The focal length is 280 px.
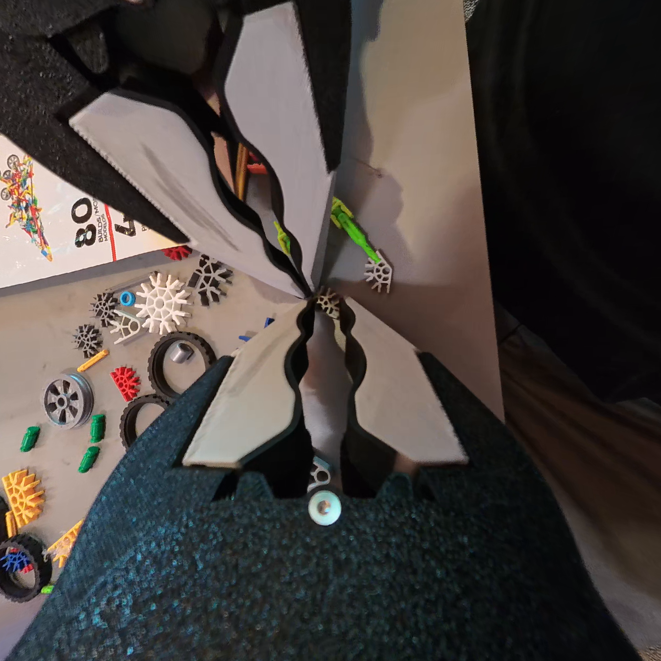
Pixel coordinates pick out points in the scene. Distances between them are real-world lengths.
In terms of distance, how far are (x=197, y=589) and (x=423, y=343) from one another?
12.7cm

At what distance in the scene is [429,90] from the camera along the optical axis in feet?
0.471

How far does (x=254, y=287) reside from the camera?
0.164 metres

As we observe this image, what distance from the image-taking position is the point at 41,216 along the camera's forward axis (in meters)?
0.191

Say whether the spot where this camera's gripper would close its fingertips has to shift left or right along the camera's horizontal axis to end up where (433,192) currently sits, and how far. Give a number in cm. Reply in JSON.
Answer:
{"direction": "right", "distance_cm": 5.3}

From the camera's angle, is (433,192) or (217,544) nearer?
(217,544)

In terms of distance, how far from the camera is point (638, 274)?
124mm

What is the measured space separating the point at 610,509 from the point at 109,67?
342 millimetres

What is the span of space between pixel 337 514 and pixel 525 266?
166 mm

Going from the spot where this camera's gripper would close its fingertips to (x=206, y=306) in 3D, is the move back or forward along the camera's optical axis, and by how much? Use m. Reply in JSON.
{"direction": "forward", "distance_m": 0.019}

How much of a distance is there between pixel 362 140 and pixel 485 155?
0.066 metres

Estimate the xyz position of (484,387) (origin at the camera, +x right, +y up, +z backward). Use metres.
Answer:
(0.076, -0.028, -0.137)

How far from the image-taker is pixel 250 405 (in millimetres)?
76

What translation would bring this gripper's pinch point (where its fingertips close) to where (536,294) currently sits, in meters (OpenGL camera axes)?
(0.120, 0.005, -0.010)

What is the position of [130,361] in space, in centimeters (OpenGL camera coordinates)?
(-13.2, -2.1, -18.3)

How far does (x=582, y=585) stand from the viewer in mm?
45

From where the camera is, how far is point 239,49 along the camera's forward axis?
69 millimetres

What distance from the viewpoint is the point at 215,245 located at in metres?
0.105

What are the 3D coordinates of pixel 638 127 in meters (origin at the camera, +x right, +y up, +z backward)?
(0.118, 0.077, -0.106)

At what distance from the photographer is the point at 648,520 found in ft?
0.620

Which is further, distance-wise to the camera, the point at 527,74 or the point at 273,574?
the point at 527,74

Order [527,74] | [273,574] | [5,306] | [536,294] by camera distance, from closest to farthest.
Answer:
[273,574], [527,74], [536,294], [5,306]

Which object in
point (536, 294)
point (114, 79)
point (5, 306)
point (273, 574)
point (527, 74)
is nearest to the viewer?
point (273, 574)

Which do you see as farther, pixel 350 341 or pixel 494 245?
pixel 494 245

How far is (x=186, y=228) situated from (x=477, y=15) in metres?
0.190

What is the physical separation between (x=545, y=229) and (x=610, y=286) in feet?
0.132

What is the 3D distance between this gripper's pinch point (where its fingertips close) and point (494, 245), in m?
0.101
